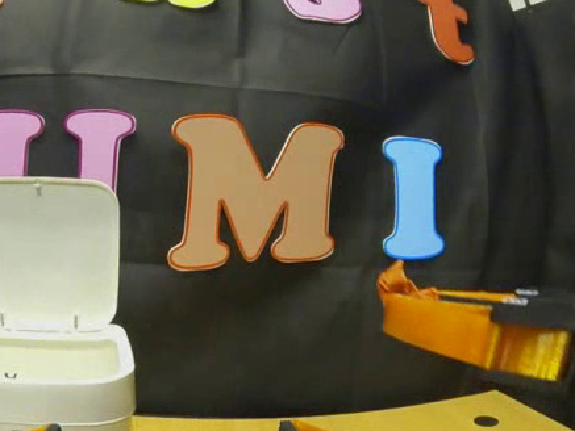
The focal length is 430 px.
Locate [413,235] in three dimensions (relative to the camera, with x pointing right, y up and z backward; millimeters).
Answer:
(259, -44, -819)

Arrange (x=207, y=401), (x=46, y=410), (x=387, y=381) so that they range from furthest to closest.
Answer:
(x=387, y=381) > (x=207, y=401) > (x=46, y=410)

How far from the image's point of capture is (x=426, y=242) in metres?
0.83

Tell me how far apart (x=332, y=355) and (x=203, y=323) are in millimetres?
272

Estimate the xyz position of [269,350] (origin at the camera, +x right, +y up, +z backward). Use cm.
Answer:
(-2.5, -28.6, -74.7)

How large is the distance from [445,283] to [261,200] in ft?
1.47

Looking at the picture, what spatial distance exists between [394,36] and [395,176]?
1.164ft

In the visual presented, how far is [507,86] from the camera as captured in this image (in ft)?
2.88

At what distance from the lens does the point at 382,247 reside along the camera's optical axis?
0.80 meters

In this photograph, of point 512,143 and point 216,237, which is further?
point 512,143

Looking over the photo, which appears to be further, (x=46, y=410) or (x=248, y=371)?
(x=248, y=371)

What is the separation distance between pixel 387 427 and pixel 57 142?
79.8cm

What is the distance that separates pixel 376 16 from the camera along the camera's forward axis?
2.666ft

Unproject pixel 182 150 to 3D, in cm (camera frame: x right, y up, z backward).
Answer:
(-17.3, 12.6, -67.4)

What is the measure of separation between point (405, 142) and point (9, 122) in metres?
0.74

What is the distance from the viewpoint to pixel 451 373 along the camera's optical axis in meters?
0.85

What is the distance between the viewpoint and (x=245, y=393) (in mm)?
739

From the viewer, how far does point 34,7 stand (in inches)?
23.67

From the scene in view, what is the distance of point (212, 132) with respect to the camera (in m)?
0.66

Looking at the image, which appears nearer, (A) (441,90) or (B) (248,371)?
(B) (248,371)

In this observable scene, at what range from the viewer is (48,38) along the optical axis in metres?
0.61

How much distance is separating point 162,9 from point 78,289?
2.049ft

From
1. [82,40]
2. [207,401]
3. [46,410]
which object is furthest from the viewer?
[207,401]
